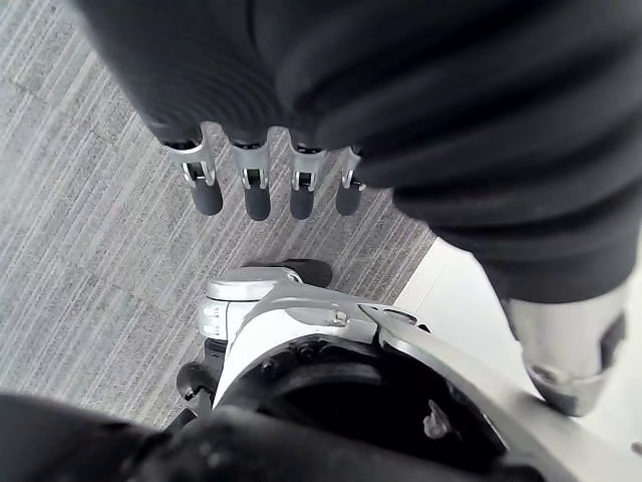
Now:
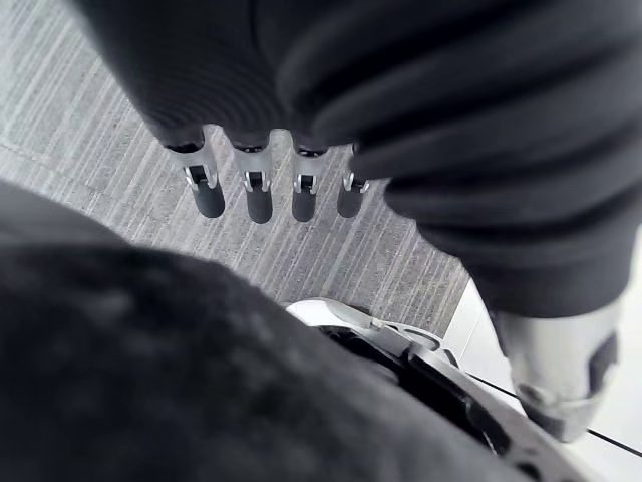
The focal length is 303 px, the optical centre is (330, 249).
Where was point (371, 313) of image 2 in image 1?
[331, 273]
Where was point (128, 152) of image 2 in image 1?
[71, 52]
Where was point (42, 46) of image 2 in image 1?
out of view
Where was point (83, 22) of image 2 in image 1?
on the gripper
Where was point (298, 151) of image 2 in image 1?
on the gripper
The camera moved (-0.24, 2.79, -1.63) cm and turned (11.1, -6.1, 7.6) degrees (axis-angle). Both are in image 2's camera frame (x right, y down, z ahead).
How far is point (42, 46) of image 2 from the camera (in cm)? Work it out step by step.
Same point in image 1: out of view, so can't triangulate
Estimated depth ≈ 57.5 cm
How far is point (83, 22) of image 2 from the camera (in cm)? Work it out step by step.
Same point in image 1: it moves with the camera, so can't triangulate
Estimated depth ≈ 6.0 cm
